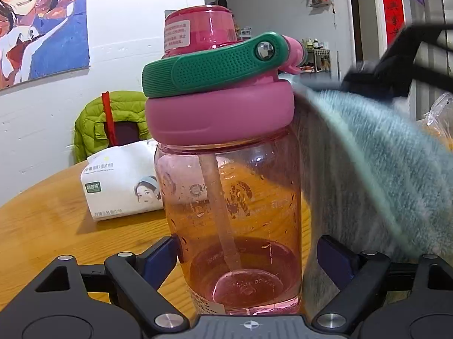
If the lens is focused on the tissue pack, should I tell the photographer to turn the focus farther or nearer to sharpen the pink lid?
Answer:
nearer
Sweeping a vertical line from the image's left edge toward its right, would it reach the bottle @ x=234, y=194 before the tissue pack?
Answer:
no
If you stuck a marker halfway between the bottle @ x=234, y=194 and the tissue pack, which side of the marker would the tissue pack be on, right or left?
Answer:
left
